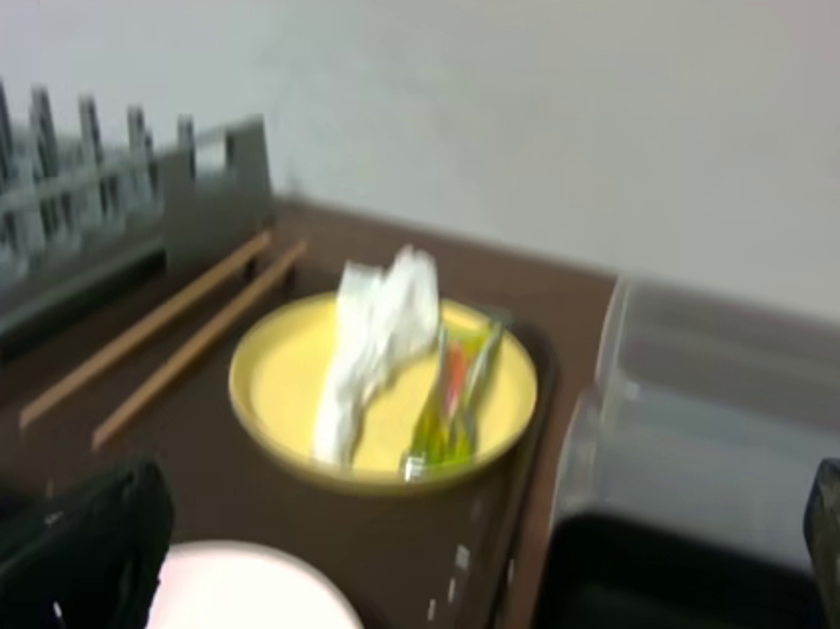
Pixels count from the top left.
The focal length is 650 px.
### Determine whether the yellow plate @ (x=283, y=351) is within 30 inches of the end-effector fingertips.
Yes

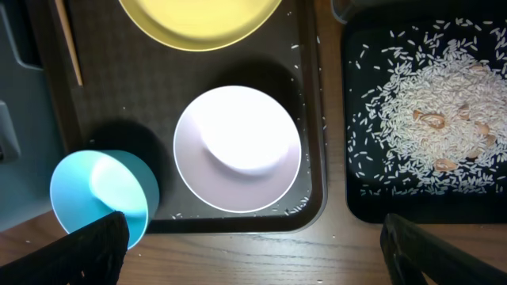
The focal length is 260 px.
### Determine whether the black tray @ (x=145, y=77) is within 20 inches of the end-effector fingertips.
Yes

